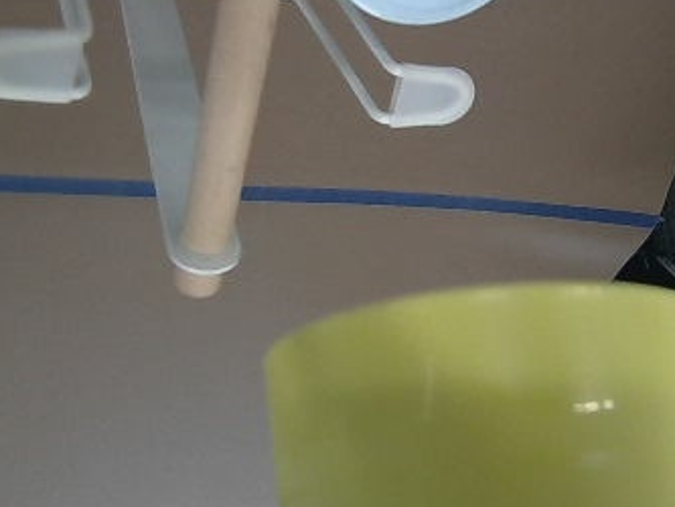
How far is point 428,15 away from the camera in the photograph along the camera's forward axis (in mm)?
245

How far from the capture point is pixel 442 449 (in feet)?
0.40

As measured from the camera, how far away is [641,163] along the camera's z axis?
1.758ft

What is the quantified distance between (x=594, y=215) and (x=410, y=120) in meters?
0.32

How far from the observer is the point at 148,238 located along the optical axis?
488 millimetres

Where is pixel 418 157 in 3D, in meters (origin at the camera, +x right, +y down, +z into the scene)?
(0.043, -0.051, 0.492)

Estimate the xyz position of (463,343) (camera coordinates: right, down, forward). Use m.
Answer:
(0.017, 0.012, 0.123)

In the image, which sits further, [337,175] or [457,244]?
[457,244]

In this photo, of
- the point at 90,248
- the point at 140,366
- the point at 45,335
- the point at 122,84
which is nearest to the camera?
the point at 122,84

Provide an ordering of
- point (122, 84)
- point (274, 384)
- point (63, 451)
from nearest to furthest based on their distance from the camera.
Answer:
point (274, 384)
point (122, 84)
point (63, 451)

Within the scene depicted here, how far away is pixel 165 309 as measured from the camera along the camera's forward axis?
1.732ft

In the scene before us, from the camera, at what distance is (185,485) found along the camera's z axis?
65.1cm

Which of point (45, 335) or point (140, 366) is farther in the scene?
point (140, 366)

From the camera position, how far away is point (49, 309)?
508mm

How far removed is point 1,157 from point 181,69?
140mm

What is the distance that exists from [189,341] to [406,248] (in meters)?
0.14

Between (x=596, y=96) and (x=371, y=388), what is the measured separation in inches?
15.78

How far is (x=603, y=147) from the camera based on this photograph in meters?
0.52

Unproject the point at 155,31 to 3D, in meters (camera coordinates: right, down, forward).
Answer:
(-0.067, -0.082, 0.349)

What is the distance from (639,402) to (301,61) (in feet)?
1.09

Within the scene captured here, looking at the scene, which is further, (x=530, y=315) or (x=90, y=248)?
(x=90, y=248)

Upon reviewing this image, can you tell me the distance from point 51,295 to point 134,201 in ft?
0.24

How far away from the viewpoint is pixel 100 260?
49.2 centimetres
